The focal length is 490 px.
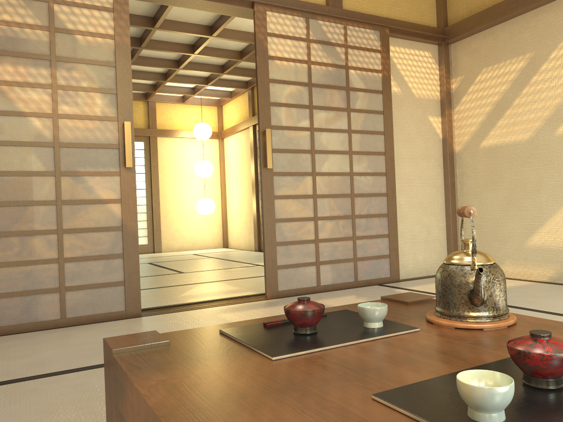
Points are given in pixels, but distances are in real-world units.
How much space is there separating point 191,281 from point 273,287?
57.8 inches

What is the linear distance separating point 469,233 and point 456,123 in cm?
107

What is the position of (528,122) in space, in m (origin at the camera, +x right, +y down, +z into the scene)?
(2.06, -0.74, 4.07)

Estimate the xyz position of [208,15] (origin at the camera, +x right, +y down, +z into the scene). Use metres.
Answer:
(-0.87, -2.32, 5.78)

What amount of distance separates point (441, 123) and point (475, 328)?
394cm

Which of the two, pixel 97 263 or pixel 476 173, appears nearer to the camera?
pixel 97 263

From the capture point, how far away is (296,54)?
389cm

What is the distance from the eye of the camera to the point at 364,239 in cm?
415

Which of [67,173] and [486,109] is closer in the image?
[67,173]

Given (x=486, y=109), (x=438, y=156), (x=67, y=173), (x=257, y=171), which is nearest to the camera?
(x=67, y=173)

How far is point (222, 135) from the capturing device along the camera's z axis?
9.79 meters

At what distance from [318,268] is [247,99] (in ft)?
18.5

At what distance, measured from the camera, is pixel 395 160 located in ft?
14.7

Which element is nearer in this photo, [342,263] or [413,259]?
[342,263]

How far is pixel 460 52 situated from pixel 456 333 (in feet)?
13.7

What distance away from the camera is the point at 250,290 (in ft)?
13.5

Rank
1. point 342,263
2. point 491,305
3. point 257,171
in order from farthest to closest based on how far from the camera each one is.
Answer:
point 257,171, point 342,263, point 491,305

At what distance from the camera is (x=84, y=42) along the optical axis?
313cm

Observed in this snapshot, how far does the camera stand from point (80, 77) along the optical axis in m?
3.12

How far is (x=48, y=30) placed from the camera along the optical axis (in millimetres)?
3031

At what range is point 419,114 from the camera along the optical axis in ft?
15.2

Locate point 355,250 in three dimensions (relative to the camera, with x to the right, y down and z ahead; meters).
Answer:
(0.62, 0.34, 4.10)

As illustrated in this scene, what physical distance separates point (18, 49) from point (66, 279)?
4.71ft
